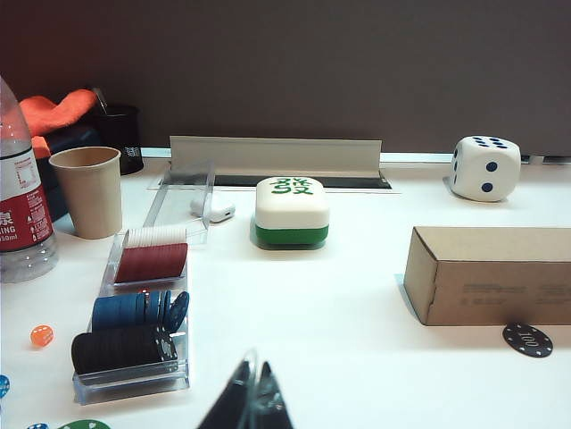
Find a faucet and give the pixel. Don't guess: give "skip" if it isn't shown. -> skip
Where in the image do you see a black chip, and how far from the camera (in inches)? Don't guess: give "skip" if it isn't shown. -> <528, 340>, 14 inches
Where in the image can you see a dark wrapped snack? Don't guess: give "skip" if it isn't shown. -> skip
find the forward offset of the chip tray from the fingertips along the approach axis
Use inches. Round it. Don't guess: give "skip" if it isn't shown. -> 7
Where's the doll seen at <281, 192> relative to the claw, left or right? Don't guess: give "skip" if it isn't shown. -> skip
